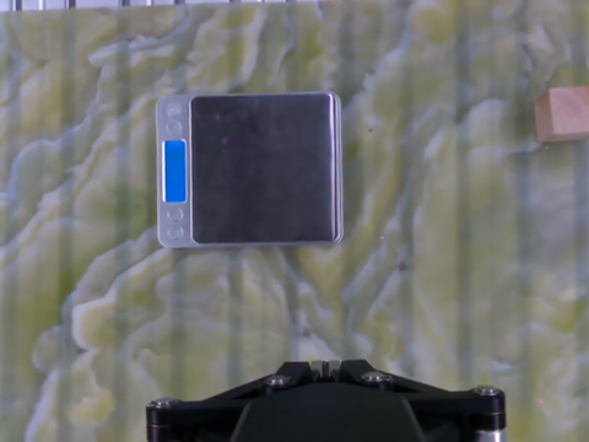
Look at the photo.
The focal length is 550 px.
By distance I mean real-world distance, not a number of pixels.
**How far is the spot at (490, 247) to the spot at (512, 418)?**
approx. 4.7 inches

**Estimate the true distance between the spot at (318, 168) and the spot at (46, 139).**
approx. 7.8 inches

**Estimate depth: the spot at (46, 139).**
approx. 16.3 inches

